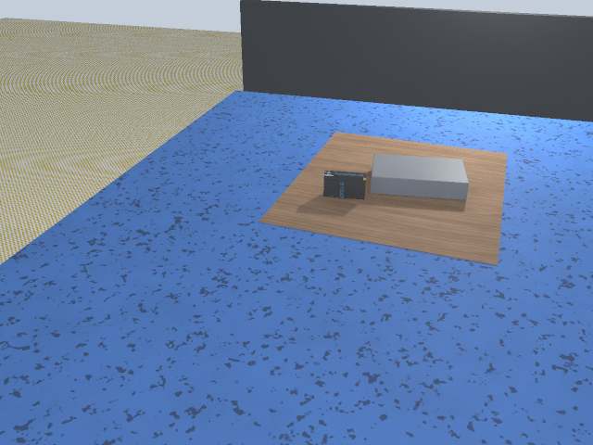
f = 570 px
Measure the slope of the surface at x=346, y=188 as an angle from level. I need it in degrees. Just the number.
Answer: 90
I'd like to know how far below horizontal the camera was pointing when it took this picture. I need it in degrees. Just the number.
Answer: 29
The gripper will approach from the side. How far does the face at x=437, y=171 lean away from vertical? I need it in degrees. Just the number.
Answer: 90
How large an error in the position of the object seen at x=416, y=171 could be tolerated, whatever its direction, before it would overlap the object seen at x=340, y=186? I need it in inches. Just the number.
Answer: 0.4
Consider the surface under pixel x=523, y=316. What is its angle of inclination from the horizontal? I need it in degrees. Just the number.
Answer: 0
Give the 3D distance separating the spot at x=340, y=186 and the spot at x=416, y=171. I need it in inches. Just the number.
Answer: 4.4
